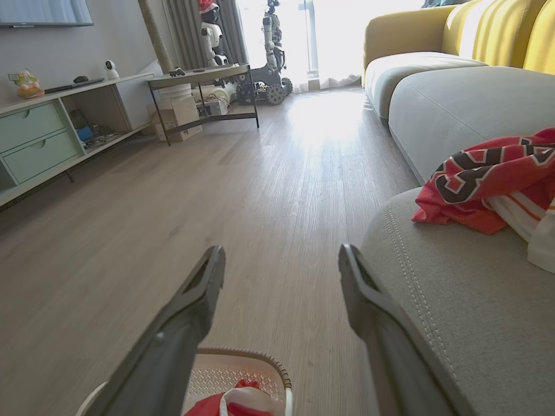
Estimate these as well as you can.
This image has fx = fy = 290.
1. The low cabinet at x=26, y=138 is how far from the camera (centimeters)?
140.9 cm.
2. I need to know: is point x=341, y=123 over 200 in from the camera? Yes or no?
No.
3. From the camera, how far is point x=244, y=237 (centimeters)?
102.9 cm.
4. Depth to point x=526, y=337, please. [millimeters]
214 mm.
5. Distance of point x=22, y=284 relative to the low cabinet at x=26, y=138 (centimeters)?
83.0 cm.
